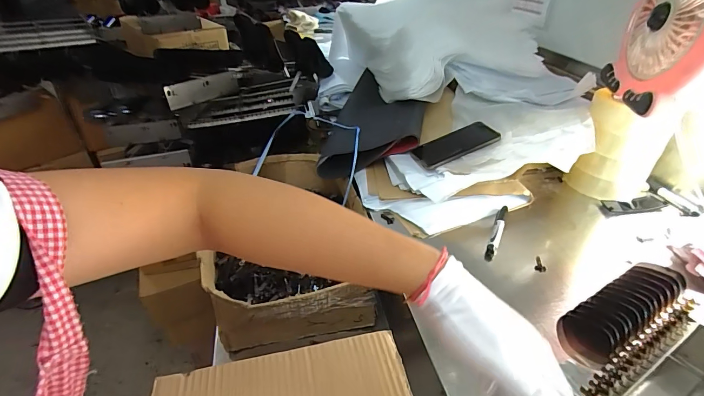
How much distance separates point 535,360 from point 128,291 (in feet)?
6.279

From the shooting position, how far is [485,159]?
0.658m

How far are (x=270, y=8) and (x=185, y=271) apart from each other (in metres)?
1.971

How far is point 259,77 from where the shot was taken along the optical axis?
1.046 metres

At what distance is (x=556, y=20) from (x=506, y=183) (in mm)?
616

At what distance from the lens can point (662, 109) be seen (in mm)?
620

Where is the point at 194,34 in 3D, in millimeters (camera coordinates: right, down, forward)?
(-600, -620, 1400)

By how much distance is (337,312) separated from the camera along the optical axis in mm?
620

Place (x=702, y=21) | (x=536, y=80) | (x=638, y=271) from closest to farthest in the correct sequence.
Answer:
(x=638, y=271)
(x=702, y=21)
(x=536, y=80)

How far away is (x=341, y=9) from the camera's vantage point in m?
1.010

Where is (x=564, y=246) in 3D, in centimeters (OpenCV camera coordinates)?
(41.7, 9.5, 72.3)

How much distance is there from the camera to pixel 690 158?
728 mm

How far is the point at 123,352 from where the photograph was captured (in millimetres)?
1471

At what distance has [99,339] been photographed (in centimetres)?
152.5

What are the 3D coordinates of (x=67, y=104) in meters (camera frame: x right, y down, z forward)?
(-0.937, -0.309, 1.211)

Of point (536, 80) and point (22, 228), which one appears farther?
point (536, 80)

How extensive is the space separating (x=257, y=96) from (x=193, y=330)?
0.762m

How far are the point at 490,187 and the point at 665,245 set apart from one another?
0.301 metres

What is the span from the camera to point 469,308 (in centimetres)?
25.1

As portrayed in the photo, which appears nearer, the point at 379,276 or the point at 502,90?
the point at 379,276

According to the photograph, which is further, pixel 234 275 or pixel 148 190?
pixel 234 275

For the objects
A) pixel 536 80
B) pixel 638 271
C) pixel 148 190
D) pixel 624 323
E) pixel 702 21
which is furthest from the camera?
pixel 536 80

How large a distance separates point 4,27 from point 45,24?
0.119 meters
